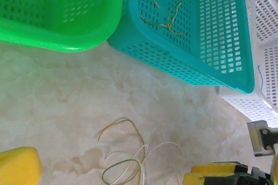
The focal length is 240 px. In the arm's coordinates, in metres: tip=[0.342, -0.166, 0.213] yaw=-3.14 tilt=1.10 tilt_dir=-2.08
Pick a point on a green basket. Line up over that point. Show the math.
Green basket: at (57, 34)
Where the gripper would land: (14, 171)
Error right in the image ≈ -0.019 m (measured parallel to the ground, though from here the point appears right of the landing spot)
Error up in the image ≈ 0.101 m
Image right, in the arm's axes = (cos(yaw), sin(yaw)) = (cos(-3.14), sin(-3.14)) = (-1.000, -0.002)
Image up, in the arm's axes = (-sin(yaw), cos(yaw)) = (0.002, -1.000)
Move = error right * image right + error up * image up = -0.019 * (-1.000, -0.002) + 0.101 * (0.002, -1.000) = (0.019, -0.101) m
Target = tip + move = (0.342, -0.166) + (0.019, -0.101) = (0.361, -0.267) m
Distance to move = sqrt(0.019^2 + (-0.101)^2) = 0.103 m
Lined up already (within 0.02 m)? 0.103 >= 0.02, so no
